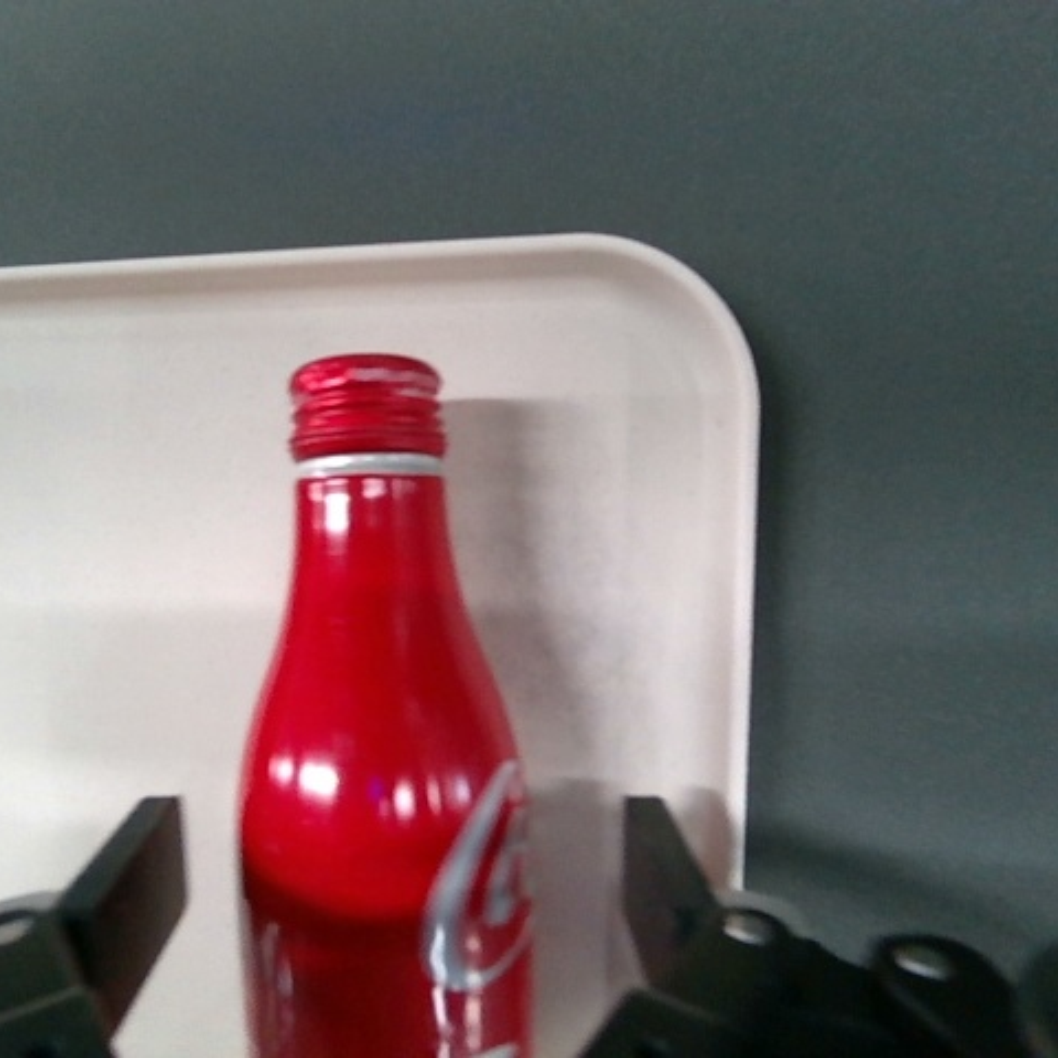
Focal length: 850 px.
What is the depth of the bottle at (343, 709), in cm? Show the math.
Actual size ≈ 4.3 cm
Opposite edges: (257, 714), (502, 702)
Size in pixels = √((502 − 257)² + (714 − 702)²) = 245 px
Distance from the camera = focal length × actual size / size in pixels = 850 × 4.3 / 245 = 14.9 cm
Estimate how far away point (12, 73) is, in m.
0.216
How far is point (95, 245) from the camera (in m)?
0.208
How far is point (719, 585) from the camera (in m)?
0.168
